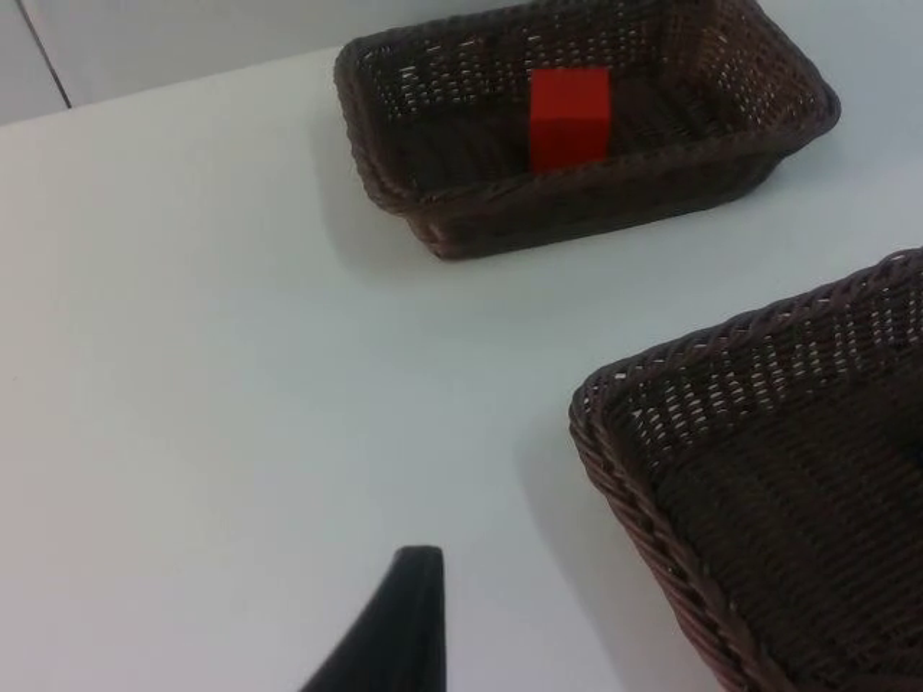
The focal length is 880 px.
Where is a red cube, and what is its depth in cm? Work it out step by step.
Pixel: (570, 117)
Endpoints: (530, 121), (610, 121)
Apparent span = 610 − 530 = 80 px
Physical span ≈ 4.9 cm
Depth = focal length × physical span ÷ apparent span = 880 × 4.9 ÷ 80 = 53.9 cm
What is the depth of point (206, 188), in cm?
63.2
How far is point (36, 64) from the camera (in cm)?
67.8
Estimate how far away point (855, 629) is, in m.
0.39
